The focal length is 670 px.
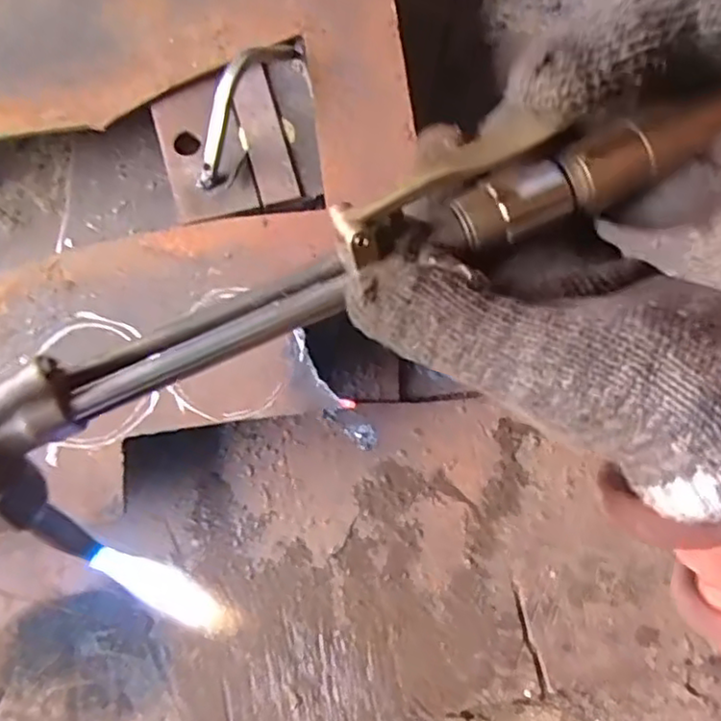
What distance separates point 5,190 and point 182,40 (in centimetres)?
19.9

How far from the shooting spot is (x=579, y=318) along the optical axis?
192 millimetres

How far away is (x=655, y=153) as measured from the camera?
24.7cm

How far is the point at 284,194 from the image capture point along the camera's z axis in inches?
19.33

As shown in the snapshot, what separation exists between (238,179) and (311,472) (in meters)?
0.224

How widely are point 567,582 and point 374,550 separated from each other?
140mm

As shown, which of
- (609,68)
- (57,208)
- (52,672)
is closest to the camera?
(609,68)

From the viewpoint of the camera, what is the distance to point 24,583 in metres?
0.468

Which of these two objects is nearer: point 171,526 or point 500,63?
point 171,526

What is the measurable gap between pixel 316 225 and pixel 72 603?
31.8cm

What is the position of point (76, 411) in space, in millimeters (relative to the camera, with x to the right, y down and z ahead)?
(-92, 17, 217)

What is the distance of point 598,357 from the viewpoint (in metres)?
0.185

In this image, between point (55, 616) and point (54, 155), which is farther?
point (54, 155)

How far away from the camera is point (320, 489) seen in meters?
0.498

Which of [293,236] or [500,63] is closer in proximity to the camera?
[293,236]

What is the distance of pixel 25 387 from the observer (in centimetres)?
21.0

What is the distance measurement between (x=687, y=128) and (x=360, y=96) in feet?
0.959

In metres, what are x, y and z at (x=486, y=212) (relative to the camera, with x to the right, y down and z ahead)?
(0.045, -0.053, 0.239)

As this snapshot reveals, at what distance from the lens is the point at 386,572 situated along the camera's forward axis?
48.3 cm

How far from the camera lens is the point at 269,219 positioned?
18.70 inches

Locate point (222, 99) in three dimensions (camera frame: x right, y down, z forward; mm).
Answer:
(-97, -183, 467)

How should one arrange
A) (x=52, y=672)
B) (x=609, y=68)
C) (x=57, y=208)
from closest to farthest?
1. (x=609, y=68)
2. (x=52, y=672)
3. (x=57, y=208)

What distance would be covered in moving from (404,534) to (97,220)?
0.347m
